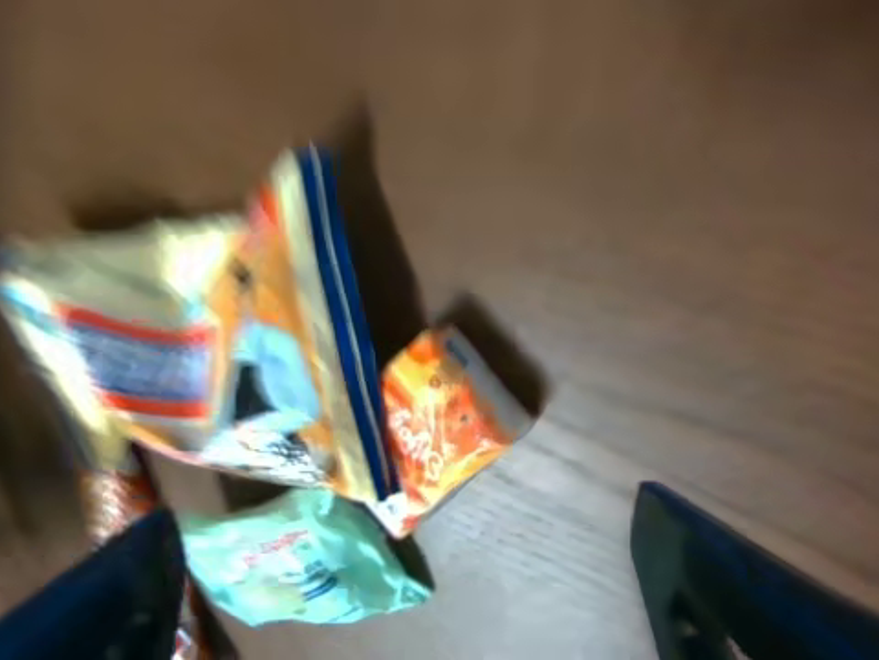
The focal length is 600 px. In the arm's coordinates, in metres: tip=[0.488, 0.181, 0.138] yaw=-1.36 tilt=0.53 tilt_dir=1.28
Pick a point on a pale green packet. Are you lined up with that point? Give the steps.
Pale green packet: pixel (292, 561)
Spot straight below the gripper: (568, 359)
Error right in the picture ≈ -0.106 m
Error up in the picture ≈ -0.096 m
Picture right, in the arm's axes = (cos(yaw), sin(yaw)) = (cos(-1.36), sin(-1.36)) = (0.209, -0.978)
Picture up, in the arm's axes = (-sin(yaw), cos(yaw)) = (0.978, 0.209)
Move = error right × picture right + error up × picture up = -0.106 × (0.209, -0.978) + (-0.096) × (0.978, 0.209) = (-0.116, 0.084) m
Target = tip + move = (0.488, 0.181) + (-0.116, 0.084) = (0.372, 0.265) m
Distance to move = √((-0.116)² + 0.084²) = 0.143 m
Lined up (within 0.02 m)? 0.143 ≥ 0.02, so no
